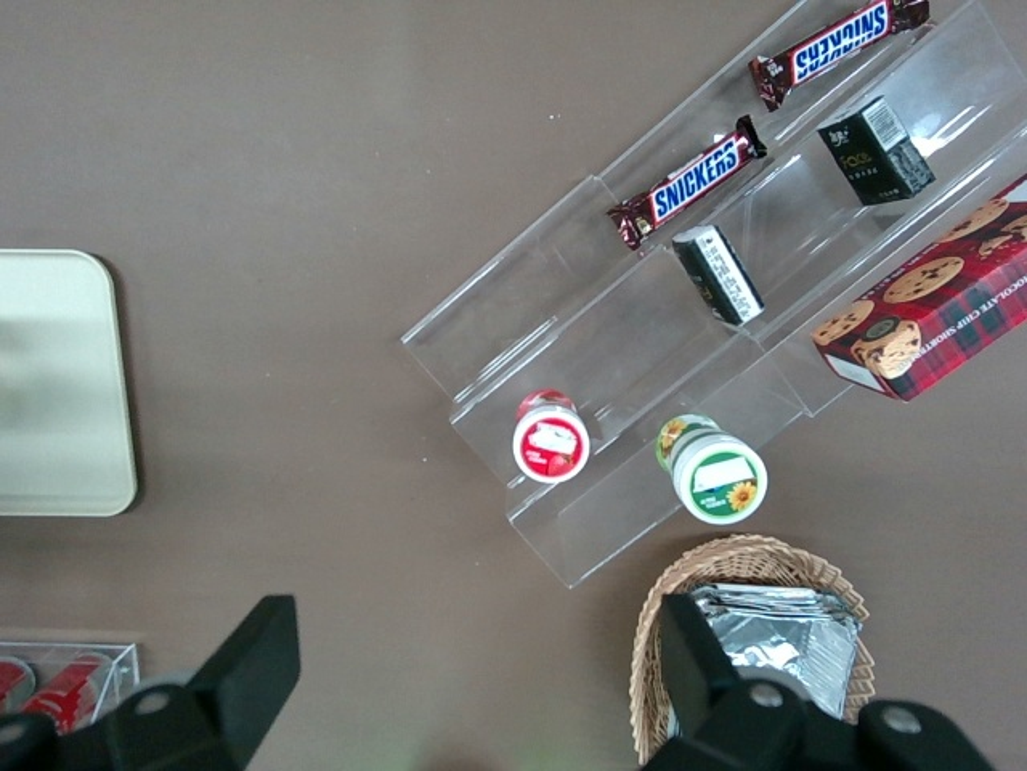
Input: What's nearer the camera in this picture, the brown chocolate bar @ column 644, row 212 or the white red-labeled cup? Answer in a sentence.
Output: Of the brown chocolate bar @ column 644, row 212 and the white red-labeled cup, nearest the camera position is the white red-labeled cup.
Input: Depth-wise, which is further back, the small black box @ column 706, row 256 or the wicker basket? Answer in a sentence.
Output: Of the small black box @ column 706, row 256 and the wicker basket, the camera is farther from the wicker basket.
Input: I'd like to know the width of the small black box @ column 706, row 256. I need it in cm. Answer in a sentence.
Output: The real width of the small black box @ column 706, row 256 is roughly 3.5 centimeters.
